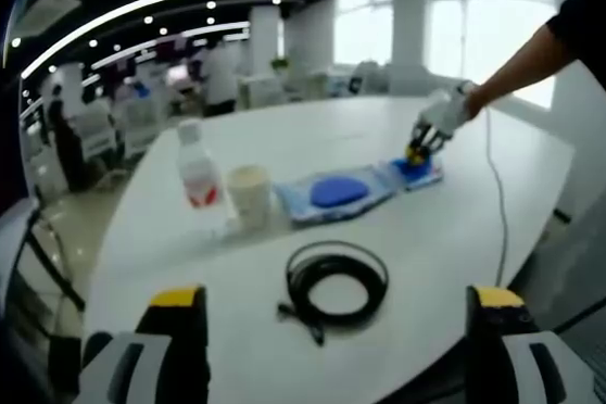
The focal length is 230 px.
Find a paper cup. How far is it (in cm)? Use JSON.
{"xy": [249, 185], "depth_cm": 29.9}
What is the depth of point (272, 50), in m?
4.658
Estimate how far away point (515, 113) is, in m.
1.720
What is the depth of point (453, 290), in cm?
24.1
